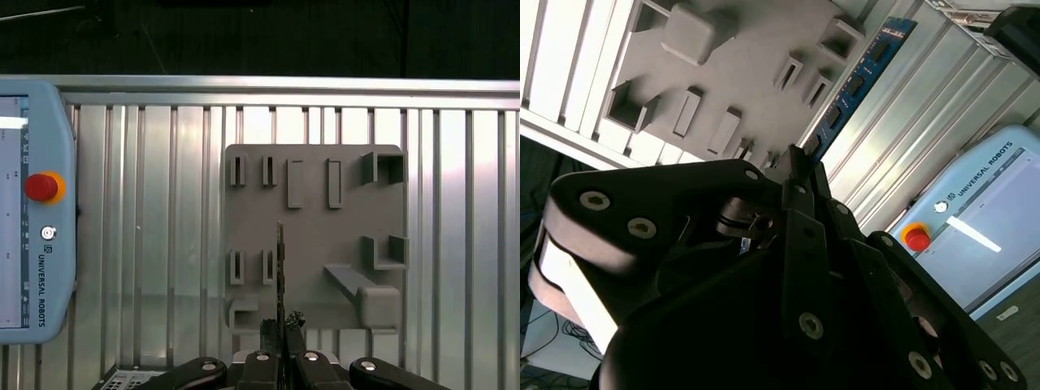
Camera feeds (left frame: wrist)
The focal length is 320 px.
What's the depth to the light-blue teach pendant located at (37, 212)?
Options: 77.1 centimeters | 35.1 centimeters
35.1 centimeters
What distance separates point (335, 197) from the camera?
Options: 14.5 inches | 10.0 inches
14.5 inches
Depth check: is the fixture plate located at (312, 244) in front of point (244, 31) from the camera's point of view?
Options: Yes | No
Yes
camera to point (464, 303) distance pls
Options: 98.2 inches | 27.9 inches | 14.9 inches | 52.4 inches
14.9 inches
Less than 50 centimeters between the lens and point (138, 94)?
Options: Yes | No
Yes
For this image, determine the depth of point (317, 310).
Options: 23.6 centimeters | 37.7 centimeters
37.7 centimeters
